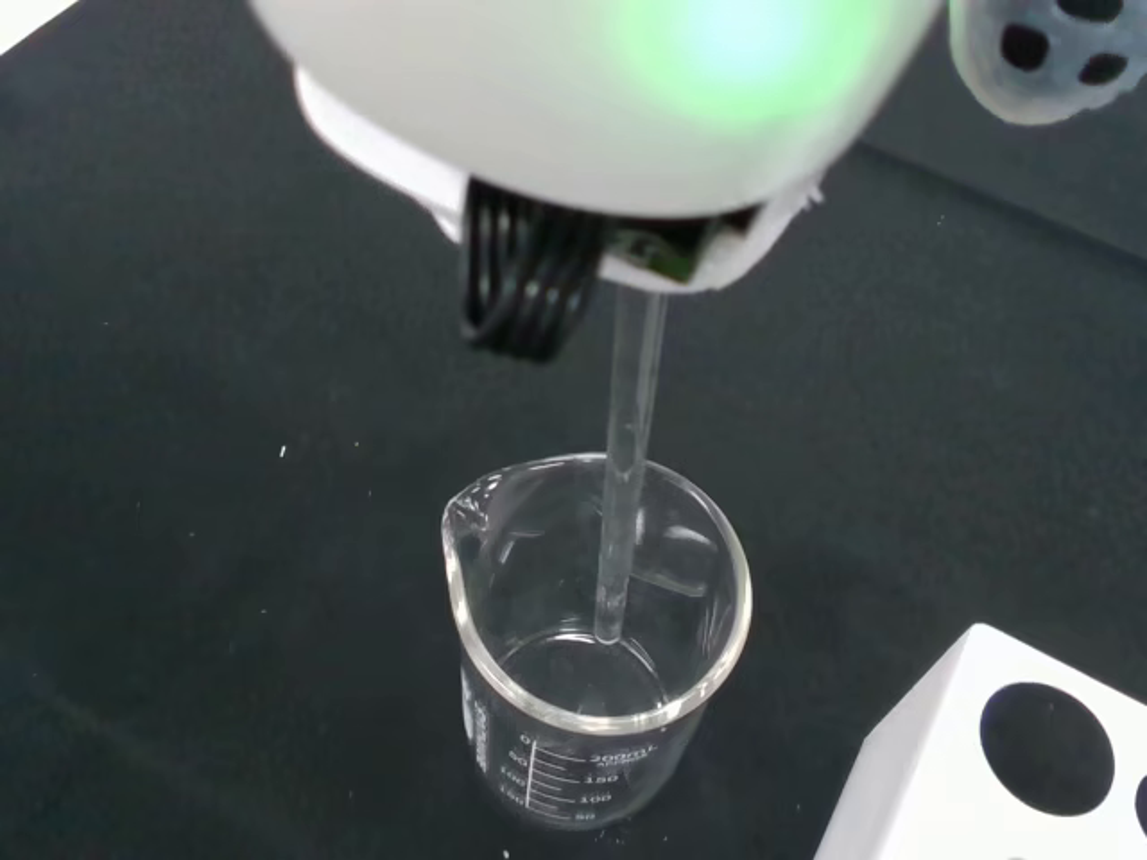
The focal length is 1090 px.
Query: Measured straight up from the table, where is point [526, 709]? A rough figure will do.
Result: 9 cm.
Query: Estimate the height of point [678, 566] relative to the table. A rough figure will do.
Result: 7 cm.
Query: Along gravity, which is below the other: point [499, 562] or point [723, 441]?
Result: Point [723, 441].
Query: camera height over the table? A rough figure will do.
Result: 32 cm.
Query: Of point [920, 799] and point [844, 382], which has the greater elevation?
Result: Point [920, 799].
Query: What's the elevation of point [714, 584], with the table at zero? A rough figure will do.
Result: 9 cm.
